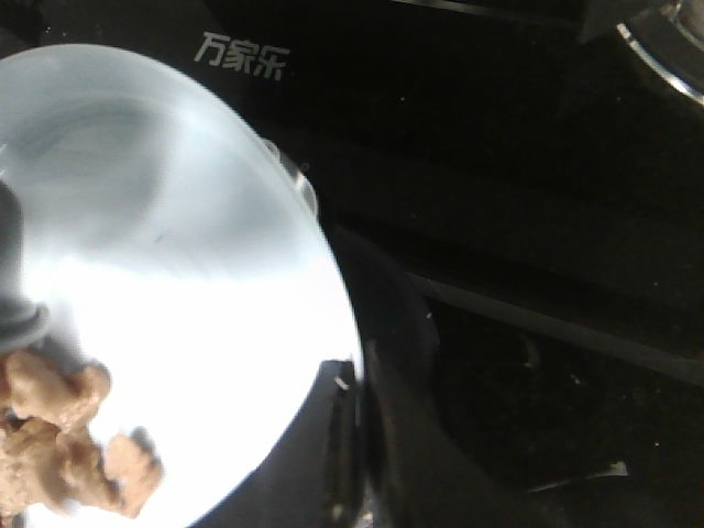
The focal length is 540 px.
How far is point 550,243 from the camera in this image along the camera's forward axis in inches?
7.82

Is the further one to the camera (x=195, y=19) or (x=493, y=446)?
(x=195, y=19)

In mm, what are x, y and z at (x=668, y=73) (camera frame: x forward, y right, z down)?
(195, 114, -63)

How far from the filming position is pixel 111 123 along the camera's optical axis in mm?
146

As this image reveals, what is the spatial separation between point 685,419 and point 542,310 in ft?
0.181

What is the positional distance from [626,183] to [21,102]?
0.632ft

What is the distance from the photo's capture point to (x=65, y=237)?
0.159m

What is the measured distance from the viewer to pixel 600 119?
202 mm

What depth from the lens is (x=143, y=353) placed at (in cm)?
15.6

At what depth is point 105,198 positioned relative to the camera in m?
0.155

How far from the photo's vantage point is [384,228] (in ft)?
0.706

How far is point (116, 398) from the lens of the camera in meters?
0.159

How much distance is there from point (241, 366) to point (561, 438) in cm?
11.4

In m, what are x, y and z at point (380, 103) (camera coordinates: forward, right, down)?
(0.225, 0.013, -0.061)

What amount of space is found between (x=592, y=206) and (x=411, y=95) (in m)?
0.082

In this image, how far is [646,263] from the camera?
0.622 ft

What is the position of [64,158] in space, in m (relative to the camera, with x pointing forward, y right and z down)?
(0.152, -0.079, -0.026)

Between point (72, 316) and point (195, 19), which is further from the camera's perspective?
point (195, 19)

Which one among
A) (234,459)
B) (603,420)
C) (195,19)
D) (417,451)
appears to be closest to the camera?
(417,451)

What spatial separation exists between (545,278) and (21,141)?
172mm

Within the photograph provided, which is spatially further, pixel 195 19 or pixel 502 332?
pixel 195 19

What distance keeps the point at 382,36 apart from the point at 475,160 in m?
0.068

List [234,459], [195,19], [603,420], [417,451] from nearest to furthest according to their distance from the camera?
[417,451] < [234,459] < [603,420] < [195,19]
